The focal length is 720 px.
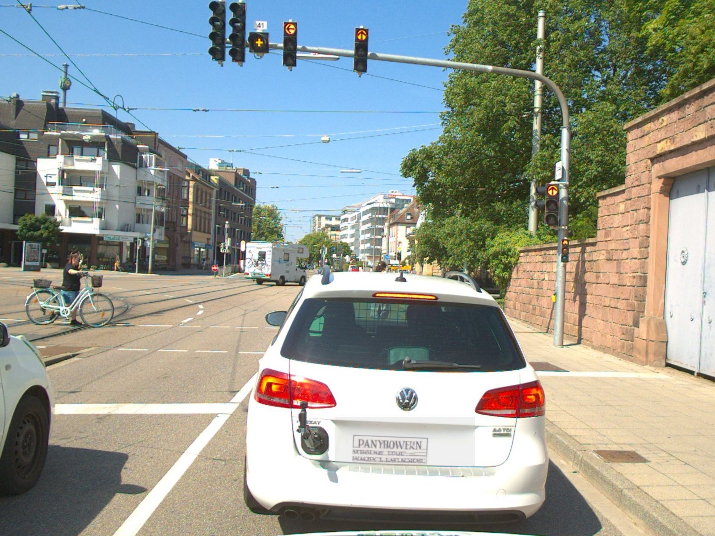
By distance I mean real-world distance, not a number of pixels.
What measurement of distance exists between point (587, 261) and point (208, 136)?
102 feet

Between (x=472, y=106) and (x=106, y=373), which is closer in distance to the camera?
(x=106, y=373)

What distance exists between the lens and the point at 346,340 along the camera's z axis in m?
3.58

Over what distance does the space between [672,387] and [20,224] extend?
215ft

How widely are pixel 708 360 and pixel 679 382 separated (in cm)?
81

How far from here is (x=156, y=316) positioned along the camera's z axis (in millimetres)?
19474

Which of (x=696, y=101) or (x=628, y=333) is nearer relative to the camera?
(x=696, y=101)

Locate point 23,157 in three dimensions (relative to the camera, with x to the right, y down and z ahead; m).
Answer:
(-32.29, -10.16, 70.50)

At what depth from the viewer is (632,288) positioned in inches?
481

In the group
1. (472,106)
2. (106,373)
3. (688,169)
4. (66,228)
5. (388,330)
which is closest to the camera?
(388,330)

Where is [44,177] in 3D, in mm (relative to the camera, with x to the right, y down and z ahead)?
(-30256, -8396, 70473)

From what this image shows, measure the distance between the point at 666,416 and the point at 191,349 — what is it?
25.4ft

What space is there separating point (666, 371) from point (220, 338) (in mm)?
8178

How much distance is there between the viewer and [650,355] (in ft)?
37.6

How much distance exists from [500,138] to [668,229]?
12.9m

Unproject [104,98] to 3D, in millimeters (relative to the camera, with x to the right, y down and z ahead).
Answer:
(-6337, -4068, 18251)

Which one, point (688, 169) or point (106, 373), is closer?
point (106, 373)

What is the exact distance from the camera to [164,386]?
8.73m

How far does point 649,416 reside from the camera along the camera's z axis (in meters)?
7.14

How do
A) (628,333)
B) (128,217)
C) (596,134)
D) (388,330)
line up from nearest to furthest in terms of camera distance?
(388,330)
(628,333)
(596,134)
(128,217)

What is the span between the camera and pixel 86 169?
68.7 metres

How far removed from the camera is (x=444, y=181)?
27881mm

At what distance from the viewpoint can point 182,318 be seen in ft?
62.6
